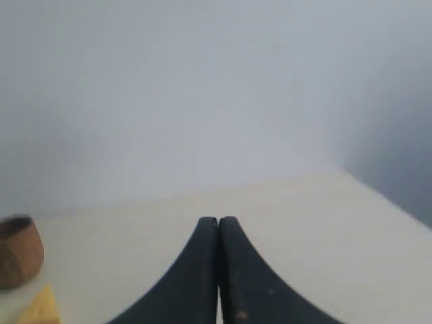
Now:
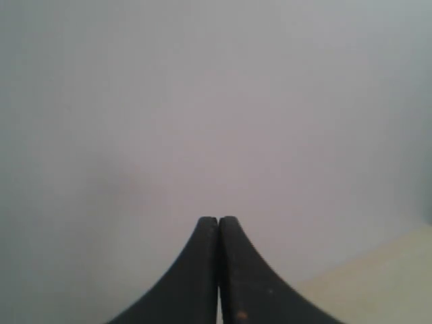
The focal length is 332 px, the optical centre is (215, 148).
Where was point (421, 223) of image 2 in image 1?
[334, 167]
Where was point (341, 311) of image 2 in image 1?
[237, 213]
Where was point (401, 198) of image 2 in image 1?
[325, 136]
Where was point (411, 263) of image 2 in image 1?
[314, 192]
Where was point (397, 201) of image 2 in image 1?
[321, 137]
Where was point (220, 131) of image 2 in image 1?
out of view
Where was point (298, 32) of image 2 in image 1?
out of view
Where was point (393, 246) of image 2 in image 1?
[302, 180]
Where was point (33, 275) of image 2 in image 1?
out of view
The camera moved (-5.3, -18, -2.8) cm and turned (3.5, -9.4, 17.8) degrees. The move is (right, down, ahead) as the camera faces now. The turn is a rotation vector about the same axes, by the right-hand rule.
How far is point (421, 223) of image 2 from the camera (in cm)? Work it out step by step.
Same point in image 1: (334, 167)
Lens distortion: small
Corrected for the turn = (334, 167) rotated by (-3.5, 9.4, -17.8) degrees = (403, 140)
Shift in y = 140 - 223 = -83 px
Pixels from centre = 140 - 148 = -8 px
Depth = (focal length * move down - pixels from centre * move ahead) / shift = (332 * (-18) - (-8) * (-2.8)) / (-83) = (-5976 - 22.4) / (-83) = -5998.4 / (-83) = 72.3 cm
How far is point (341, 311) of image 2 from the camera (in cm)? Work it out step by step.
Same point in image 1: (237, 213)
Lens distortion: small
Corrected for the turn = (237, 213) rotated by (-3.5, 9.4, -17.8) degrees = (316, 217)
Shift in y = 217 - 311 = -94 px
Pixels from centre = 217 - 148 = 69 px
Depth = (focal length * move down - pixels from centre * move ahead) / shift = (332 * (-18) - 69 * (-2.8)) / (-94) = (-5976 - (-193.2)) / (-94) = -5782.8 / (-94) = 61.5 cm
